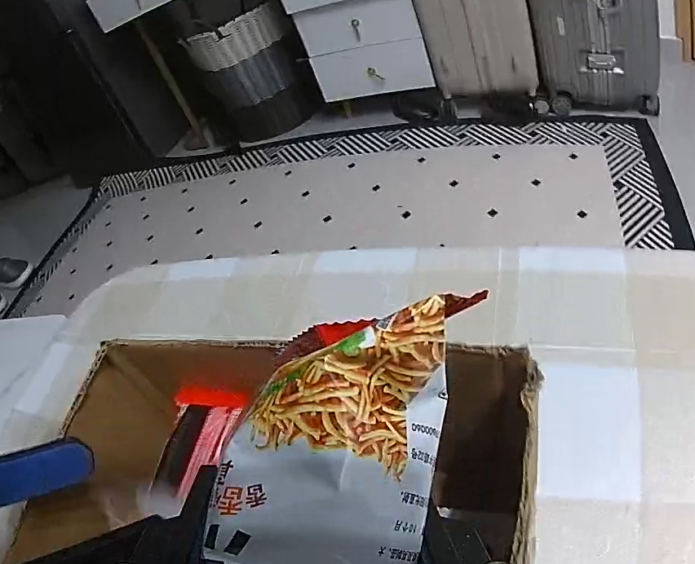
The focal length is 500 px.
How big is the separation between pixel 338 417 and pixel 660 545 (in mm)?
199

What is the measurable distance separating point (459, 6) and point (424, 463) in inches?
55.56

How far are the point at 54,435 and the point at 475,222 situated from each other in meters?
0.99

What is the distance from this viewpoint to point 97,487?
0.21m

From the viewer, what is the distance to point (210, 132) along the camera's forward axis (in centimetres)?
192.0

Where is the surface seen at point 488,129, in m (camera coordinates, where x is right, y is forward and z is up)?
(0.414, 1.395, 0.457)

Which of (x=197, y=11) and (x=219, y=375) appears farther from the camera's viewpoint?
(x=197, y=11)

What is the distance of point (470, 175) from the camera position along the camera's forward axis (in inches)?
49.59

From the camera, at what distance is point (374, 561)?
84 mm

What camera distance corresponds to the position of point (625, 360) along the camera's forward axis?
259mm

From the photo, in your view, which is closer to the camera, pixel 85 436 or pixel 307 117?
pixel 85 436

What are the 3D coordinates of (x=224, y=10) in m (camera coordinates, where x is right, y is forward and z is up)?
(-0.400, 1.530, 0.967)

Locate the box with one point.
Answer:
[520,437]

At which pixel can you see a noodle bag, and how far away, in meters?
[351, 487], 0.090 meters

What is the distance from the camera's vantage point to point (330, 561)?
8.3 centimetres

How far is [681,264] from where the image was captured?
29.2cm

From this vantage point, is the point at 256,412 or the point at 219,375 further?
the point at 219,375

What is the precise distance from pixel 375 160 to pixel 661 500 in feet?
4.36

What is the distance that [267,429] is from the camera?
0.10 m
